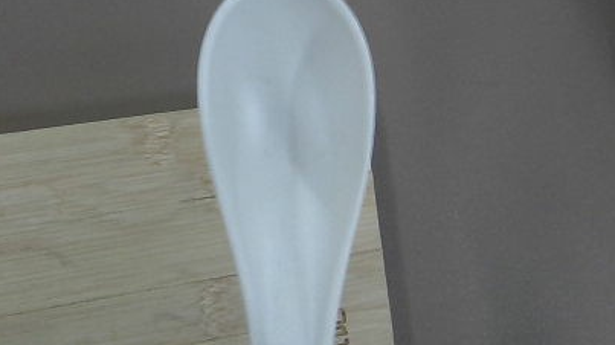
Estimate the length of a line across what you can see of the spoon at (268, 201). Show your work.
Actual size ≈ 3.3 cm
Opposite edges: (218, 201), (360, 201)
Size in the image = 360 - 218 = 142 px
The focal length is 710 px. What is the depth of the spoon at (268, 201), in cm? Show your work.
Distance from the camera = focal length * actual size / size in the image = 710 * 3.3 / 142 = 16.5 cm
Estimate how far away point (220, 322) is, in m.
0.268
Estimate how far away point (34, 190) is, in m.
0.258
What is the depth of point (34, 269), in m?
0.256
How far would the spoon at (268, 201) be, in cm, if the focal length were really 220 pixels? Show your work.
Distance from the camera = focal length * actual size / size in the image = 220 * 3.3 / 142 = 5.1 cm
